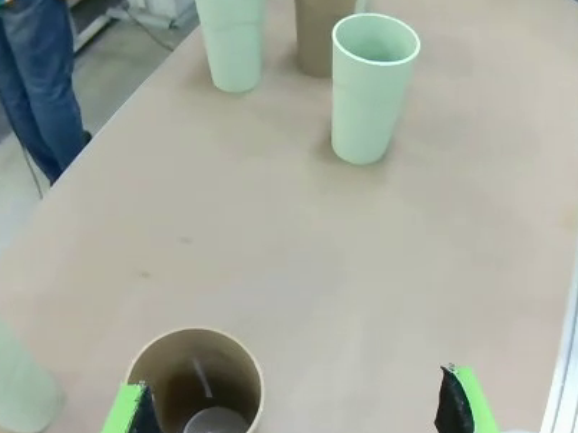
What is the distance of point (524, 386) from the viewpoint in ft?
1.503

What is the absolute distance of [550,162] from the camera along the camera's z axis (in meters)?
0.630

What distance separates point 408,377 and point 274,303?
0.148 meters

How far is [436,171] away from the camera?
611mm

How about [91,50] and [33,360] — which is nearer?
[33,360]

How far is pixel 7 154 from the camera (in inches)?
70.62

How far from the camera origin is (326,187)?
23.22 inches

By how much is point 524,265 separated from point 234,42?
0.426 m

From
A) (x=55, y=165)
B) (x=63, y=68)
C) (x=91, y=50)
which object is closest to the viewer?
(x=63, y=68)

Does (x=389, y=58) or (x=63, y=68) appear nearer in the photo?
(x=389, y=58)

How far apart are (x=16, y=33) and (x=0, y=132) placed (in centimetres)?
92.0

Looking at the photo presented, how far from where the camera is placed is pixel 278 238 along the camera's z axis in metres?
0.548

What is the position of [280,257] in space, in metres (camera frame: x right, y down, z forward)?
(-0.009, 0.042, 0.534)

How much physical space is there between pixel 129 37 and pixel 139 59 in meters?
0.190

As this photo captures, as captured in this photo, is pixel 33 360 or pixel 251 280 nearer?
pixel 33 360

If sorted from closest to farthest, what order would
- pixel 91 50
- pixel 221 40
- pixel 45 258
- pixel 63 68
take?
1. pixel 45 258
2. pixel 221 40
3. pixel 63 68
4. pixel 91 50

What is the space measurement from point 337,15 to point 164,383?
477mm

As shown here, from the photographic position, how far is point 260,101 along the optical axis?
2.201ft

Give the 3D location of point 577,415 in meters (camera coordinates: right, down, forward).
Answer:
(0.383, 0.253, 0.574)

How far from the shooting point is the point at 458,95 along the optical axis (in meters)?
0.694

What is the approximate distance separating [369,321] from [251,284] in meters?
0.122

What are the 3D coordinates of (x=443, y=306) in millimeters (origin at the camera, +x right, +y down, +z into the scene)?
(158, 89, 507)

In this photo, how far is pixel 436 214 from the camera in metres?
0.573
